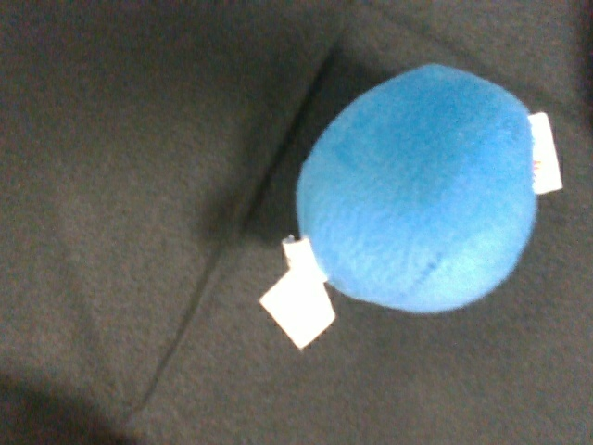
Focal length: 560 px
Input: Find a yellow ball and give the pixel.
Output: I can't see the yellow ball here.
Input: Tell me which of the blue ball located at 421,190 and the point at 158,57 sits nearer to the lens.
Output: The blue ball located at 421,190 is closer.
